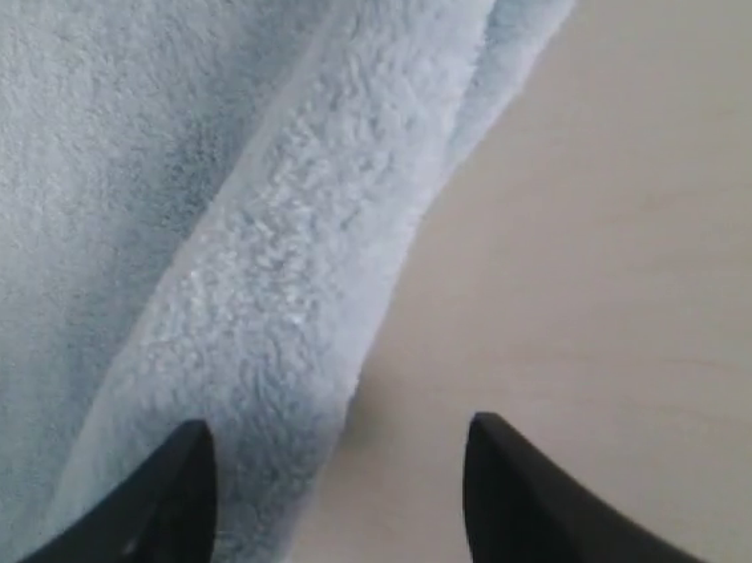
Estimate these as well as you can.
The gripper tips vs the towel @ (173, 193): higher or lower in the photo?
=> Lower.
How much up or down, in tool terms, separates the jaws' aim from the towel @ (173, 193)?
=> Up 39 mm.
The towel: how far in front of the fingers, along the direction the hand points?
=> 56 mm.
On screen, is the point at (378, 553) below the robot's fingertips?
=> Yes.
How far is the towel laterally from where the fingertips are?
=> Left 39 mm.
